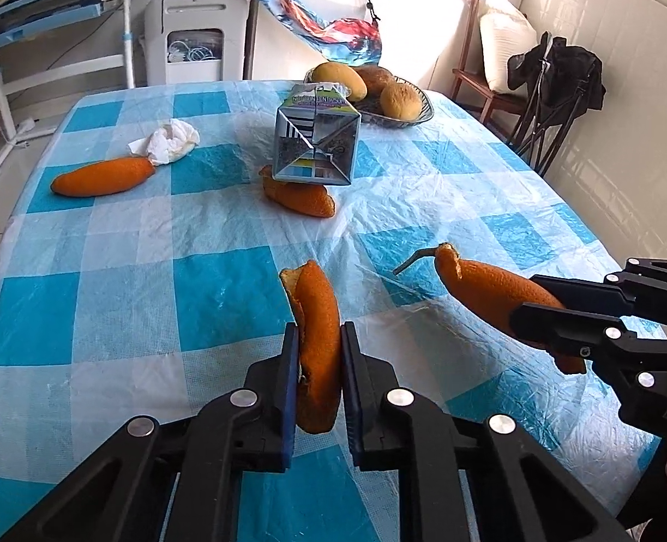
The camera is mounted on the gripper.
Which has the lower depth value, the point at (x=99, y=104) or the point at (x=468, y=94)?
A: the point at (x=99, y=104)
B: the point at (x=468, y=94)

A

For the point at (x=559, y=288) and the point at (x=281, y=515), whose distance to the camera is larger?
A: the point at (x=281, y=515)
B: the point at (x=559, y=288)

B

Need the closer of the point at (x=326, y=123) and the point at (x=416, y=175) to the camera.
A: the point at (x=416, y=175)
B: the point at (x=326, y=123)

B

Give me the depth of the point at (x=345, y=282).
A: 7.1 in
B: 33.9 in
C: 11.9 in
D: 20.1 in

A

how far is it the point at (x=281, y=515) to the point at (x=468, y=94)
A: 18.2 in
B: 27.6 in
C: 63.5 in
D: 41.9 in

C

